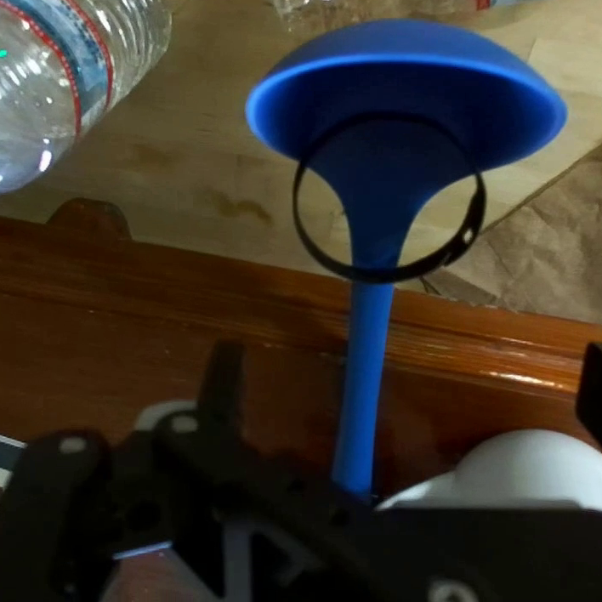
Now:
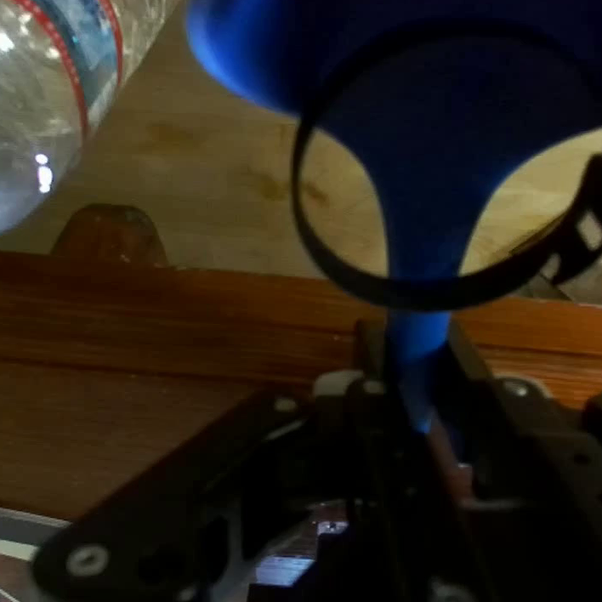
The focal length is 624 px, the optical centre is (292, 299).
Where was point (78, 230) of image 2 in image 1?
[65, 213]
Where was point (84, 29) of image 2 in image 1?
[86, 63]
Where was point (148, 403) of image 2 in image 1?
[102, 337]
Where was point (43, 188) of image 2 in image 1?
[42, 167]
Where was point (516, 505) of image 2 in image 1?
on the gripper
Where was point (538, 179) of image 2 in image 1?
[437, 218]
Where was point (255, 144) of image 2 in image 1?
[216, 169]
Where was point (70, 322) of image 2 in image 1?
[51, 270]
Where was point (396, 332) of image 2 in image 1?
moved
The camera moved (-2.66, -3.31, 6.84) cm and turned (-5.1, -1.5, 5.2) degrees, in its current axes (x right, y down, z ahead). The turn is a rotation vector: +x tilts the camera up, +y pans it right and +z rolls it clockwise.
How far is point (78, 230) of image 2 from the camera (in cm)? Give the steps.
Match in image 1: (65, 213)
Lens distortion: small
With the camera's turn undone = (65, 213) rotated by (5.1, 1.5, -5.2) degrees = (71, 177)
Disparity in y = 177 - 230 = -53 px
Pixels from centre = 177 - 299 = -122 px
Depth = (focal length * move down - pixels from centre * move ahead) / disparity = (624 * (-3.31) - (-122) * 6.84) / (-53) = (-2065.44 - (-834.48)) / (-53) = -1230.96 / (-53) = 23.2 cm
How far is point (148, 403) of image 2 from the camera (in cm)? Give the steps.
Match in image 1: (102, 337)
Lens distortion: small
With the camera's turn undone = (102, 337) rotated by (5.1, 1.5, -5.2) degrees = (122, 298)
Disparity in y = 298 - 403 = -105 px
Pixels from centre = 298 - 299 = -1 px
Depth = (focal length * move down - pixels from centre * move ahead) / disparity = (624 * (-3.31) - (-1) * 6.84) / (-105) = (-2065.44 - (-6.84)) / (-105) = -2058.6 / (-105) = 19.6 cm
